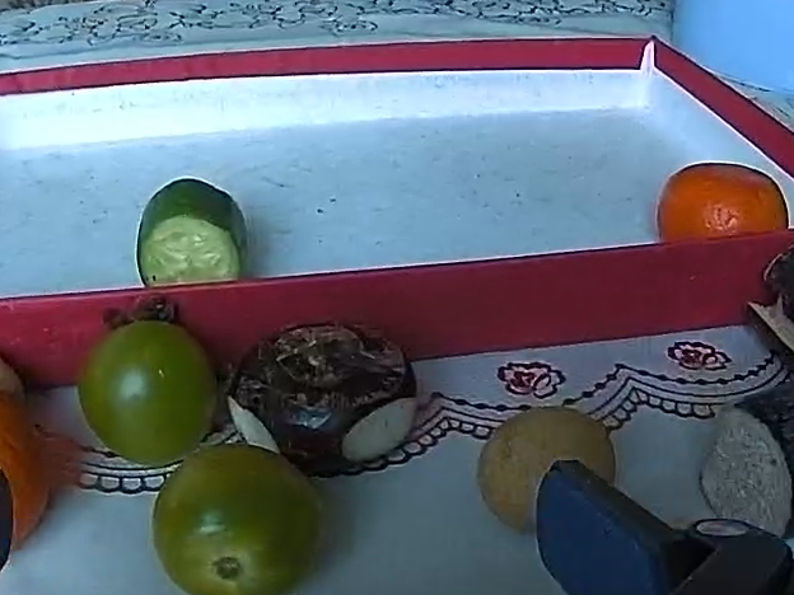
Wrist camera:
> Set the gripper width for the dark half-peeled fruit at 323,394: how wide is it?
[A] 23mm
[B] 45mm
[B]
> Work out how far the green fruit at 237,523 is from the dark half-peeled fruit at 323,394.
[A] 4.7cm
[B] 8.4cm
[A]
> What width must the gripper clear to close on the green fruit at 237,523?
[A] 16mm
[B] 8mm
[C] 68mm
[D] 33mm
[D]
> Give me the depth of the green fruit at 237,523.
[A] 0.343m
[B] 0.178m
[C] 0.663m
[B]
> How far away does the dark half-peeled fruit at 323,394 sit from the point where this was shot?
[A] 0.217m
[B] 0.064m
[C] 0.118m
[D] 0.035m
[A]
